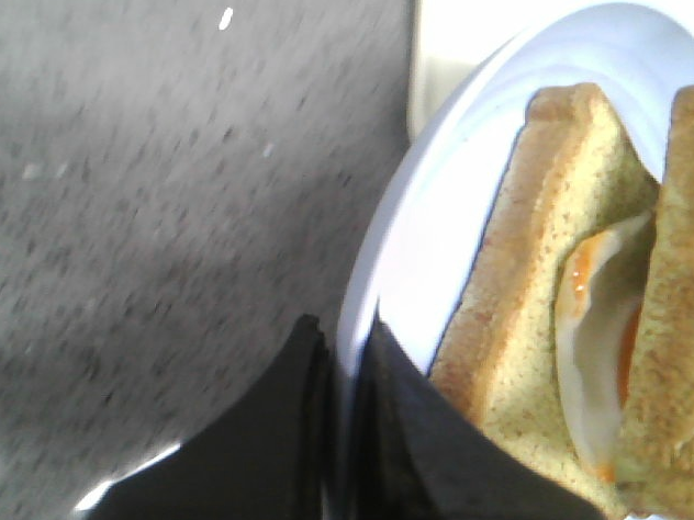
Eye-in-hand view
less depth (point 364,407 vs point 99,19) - Point 364,407.
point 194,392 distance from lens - 18.3 cm.
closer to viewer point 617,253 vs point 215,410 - Point 617,253.
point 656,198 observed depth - 18.0 cm.
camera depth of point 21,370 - 16.2 cm.
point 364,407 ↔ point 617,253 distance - 9.8 cm.
